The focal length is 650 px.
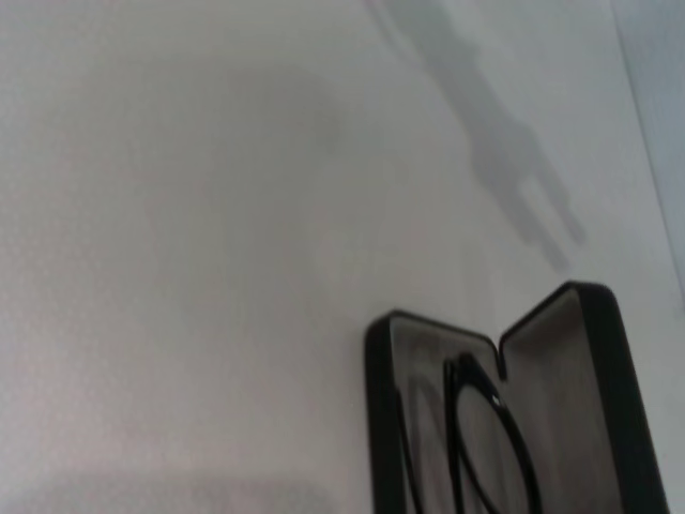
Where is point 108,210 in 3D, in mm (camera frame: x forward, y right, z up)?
(190, -70, 14)

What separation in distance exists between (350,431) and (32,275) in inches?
4.42

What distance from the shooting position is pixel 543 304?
24.3 centimetres

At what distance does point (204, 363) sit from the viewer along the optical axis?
0.195 m

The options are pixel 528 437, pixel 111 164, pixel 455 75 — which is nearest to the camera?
pixel 111 164

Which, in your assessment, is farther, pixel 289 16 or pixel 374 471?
pixel 289 16

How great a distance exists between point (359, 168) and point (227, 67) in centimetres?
6.7

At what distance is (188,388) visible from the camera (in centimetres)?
18.9

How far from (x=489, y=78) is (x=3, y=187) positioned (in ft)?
0.922

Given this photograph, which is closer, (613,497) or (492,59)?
(613,497)

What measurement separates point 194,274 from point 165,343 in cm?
2.5

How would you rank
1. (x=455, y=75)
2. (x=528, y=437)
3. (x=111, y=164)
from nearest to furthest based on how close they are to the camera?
(x=111, y=164) → (x=528, y=437) → (x=455, y=75)

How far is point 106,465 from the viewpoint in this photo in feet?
0.546

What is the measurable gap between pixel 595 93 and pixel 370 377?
32.8 cm

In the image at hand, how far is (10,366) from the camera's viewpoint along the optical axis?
0.159 metres

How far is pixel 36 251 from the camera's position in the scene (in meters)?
0.173

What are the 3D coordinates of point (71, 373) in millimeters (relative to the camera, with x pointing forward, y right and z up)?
(168, -72, -29)

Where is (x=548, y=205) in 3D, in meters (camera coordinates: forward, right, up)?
(0.367, 0.112, 0.030)

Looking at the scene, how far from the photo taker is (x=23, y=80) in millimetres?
186

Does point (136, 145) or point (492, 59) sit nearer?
point (136, 145)

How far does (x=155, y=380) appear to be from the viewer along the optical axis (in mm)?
183

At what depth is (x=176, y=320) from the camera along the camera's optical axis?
19.3cm
